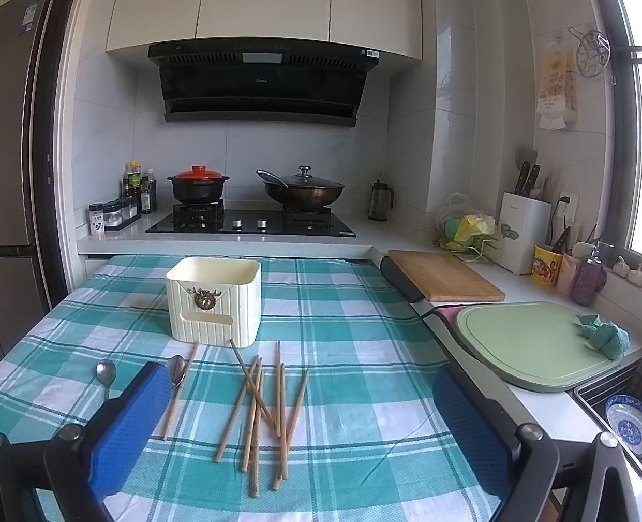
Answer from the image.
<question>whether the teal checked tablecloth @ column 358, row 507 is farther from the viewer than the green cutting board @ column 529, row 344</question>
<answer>No.</answer>
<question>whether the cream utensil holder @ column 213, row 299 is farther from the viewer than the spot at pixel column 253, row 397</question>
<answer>Yes.</answer>
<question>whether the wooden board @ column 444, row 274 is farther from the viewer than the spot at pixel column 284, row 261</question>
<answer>No.</answer>
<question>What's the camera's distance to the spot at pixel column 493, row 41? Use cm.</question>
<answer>About 84.3 centimetres.</answer>
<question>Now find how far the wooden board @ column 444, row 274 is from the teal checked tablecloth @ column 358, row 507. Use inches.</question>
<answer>About 24.0 inches.</answer>
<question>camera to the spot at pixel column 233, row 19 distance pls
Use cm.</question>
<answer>About 89.4 centimetres.</answer>
